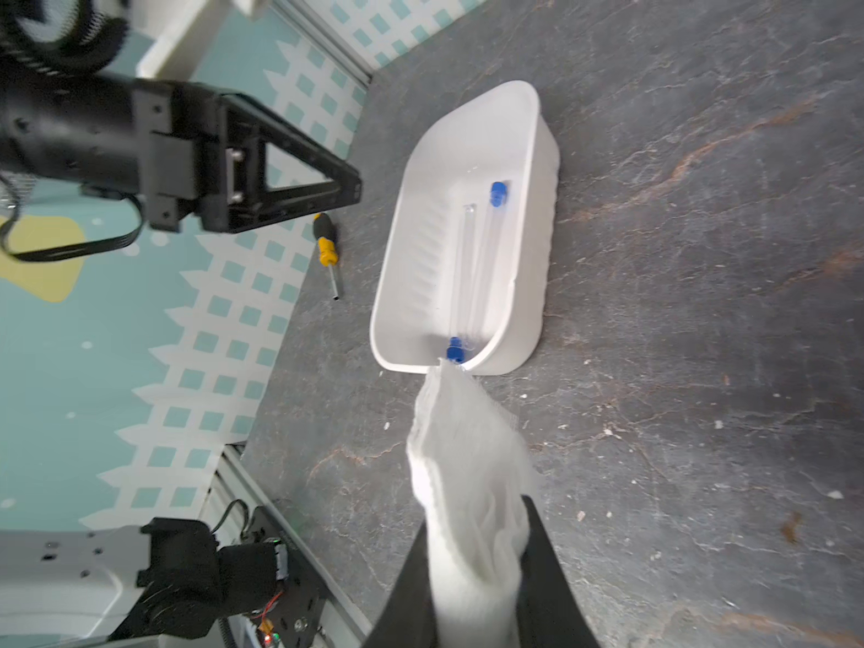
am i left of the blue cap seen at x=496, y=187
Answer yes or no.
Yes

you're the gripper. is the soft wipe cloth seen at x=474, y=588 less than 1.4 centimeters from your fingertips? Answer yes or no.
No

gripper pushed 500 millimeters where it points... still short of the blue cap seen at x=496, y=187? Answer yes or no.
No

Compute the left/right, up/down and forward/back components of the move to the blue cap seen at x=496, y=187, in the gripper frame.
Right: 1.9 centimeters / up: 3.2 centimeters / forward: 33.5 centimeters

